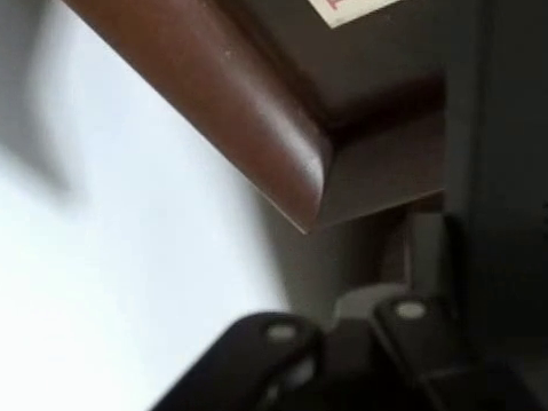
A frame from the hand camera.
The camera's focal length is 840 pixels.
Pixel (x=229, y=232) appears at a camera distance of 526 millimetres.
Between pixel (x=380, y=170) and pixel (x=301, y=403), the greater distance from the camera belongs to pixel (x=380, y=170).
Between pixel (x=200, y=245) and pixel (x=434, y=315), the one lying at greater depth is pixel (x=200, y=245).
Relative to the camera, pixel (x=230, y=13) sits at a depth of 317 millimetres.
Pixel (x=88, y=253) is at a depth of 444 millimetres.
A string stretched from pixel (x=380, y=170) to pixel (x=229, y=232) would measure 189 millimetres.
